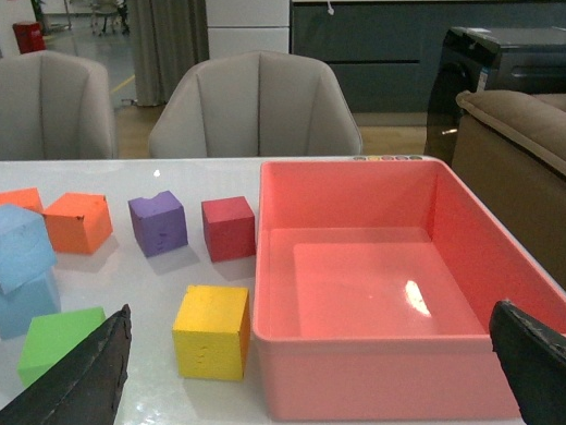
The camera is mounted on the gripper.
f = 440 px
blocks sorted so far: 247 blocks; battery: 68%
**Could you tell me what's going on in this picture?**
A gripper's dark fingers frame a white table holding colourful blocks and a pink bin, with grey chairs and cabinets behind it.

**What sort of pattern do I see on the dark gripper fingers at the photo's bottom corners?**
fine diagonal ridges

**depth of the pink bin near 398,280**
53.0cm

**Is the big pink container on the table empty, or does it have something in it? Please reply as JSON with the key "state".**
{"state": "empty"}

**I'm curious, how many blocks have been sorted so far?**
247 blocks

